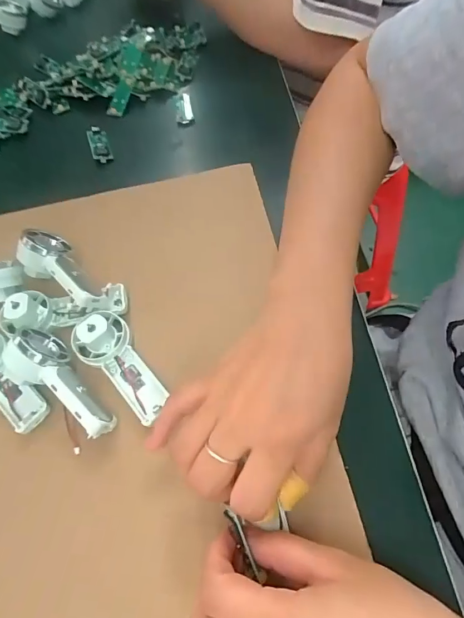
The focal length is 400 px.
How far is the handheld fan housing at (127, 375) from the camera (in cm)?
28.0
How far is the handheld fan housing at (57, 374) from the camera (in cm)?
26.9
